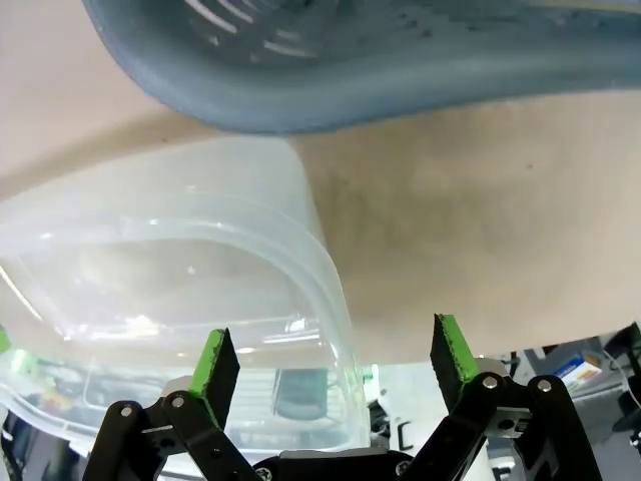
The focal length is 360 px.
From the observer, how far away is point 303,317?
235 mm

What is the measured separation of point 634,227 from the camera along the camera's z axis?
18.6 centimetres

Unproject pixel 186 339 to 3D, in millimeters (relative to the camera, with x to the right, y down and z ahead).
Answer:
(-102, 69, 258)

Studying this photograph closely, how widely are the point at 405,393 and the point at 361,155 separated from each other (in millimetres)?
307

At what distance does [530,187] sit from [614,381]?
296.5cm

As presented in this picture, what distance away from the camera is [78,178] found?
0.18 metres

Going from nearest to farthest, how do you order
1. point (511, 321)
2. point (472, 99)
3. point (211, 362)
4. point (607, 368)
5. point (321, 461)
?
1. point (321, 461)
2. point (211, 362)
3. point (472, 99)
4. point (511, 321)
5. point (607, 368)

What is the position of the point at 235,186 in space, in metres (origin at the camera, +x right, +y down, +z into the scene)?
(-0.045, -0.032, 0.185)

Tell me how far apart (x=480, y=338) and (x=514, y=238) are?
100mm

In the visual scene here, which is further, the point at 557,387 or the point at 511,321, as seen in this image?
the point at 511,321

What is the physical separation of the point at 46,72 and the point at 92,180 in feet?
0.24

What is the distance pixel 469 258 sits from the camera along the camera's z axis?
0.21 metres

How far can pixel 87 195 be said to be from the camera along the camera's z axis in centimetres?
19.1

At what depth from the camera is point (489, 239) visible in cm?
20.1

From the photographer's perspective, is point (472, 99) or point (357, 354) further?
point (357, 354)

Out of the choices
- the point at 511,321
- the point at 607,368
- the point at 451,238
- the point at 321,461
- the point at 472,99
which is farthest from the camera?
the point at 607,368

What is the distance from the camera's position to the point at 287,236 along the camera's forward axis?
0.664 ft

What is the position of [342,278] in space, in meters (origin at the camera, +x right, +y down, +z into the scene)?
(0.013, 0.018, 0.224)

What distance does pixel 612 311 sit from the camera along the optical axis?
0.24 m

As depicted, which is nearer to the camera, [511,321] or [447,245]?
[447,245]

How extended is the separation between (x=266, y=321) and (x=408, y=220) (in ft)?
0.37

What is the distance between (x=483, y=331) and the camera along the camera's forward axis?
257 millimetres

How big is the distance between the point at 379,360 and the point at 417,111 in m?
0.20
